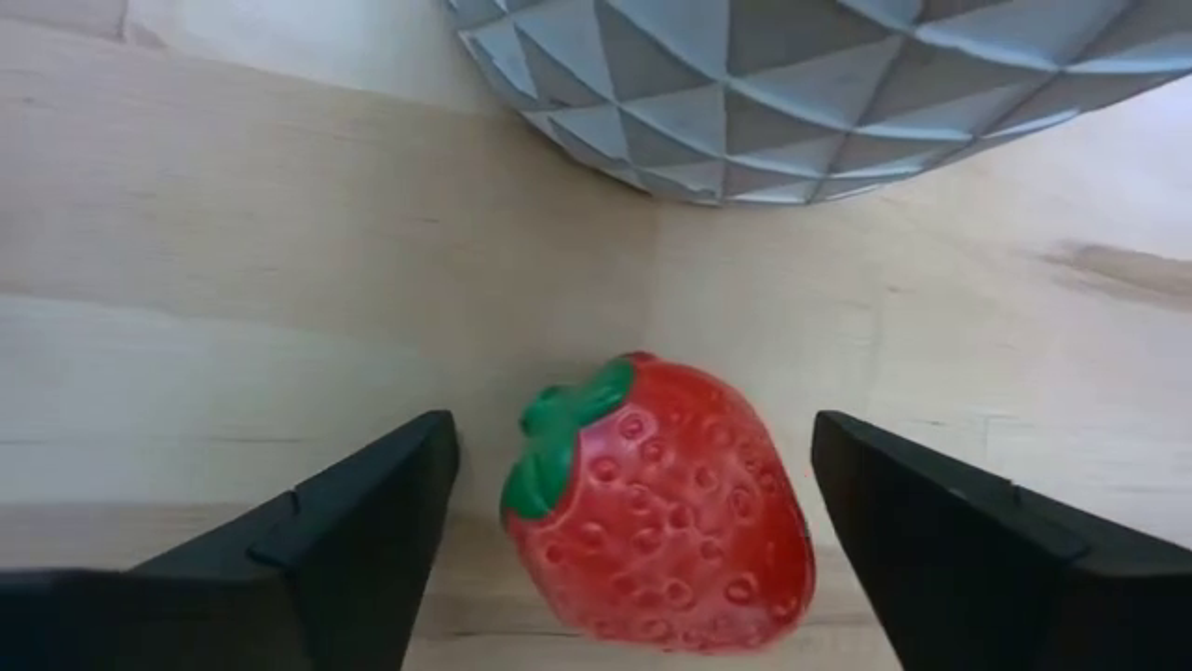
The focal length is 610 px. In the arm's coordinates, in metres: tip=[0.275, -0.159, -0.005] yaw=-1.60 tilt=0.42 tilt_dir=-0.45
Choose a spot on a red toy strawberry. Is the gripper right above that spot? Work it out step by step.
Red toy strawberry: pixel (663, 494)
Going straight down, the gripper lands at: (650, 436)
Offset right in the image ≈ -0.007 m (measured in the arm's xy plane; from this camera angle, the point appears right of the landing spot)
Offset up in the image ≈ -0.003 m
Image right, in the arm's axes = (cos(yaw), sin(yaw)) = (cos(-1.60), sin(-1.60)) = (-0.029, -1.000)
Image up, in the arm's axes = (-sin(yaw), cos(yaw)) = (1.000, -0.029)
Move = offset right × image right + offset up × image up = -0.007 × (-0.029, -1.000) + (-0.003) × (1.000, -0.029) = (-0.003, 0.007) m
Goal = tip + move = (0.275, -0.159) + (-0.003, 0.007) = (0.272, -0.152) m
Length of the move = √((-0.003)² + 0.007²) = 0.008 m
Lined up (within 0.02 m)? 0.008 < 0.02, so yes
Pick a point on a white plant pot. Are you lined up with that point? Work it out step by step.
White plant pot: pixel (818, 84)
Going straight down, the gripper lands at: (650, 436)
Offset right in the image ≈ 0.003 m
Offset up in the image ≈ 0.041 m
Image right, in the arm's axes = (cos(yaw), sin(yaw)) = (cos(-1.60), sin(-1.60)) = (-0.029, -1.000)
Image up, in the arm's axes = (-sin(yaw), cos(yaw)) = (1.000, -0.029)
Move = offset right × image right + offset up × image up = 0.003 × (-0.029, -1.000) + 0.041 × (1.000, -0.029) = (0.041, -0.004) m
Goal = tip + move = (0.275, -0.159) + (0.041, -0.004) = (0.316, -0.163) m
Length of the move = √(0.041² + (-0.004)²) = 0.041 m
Lined up (within 0.02 m)? 0.041 ≥ 0.02, so no
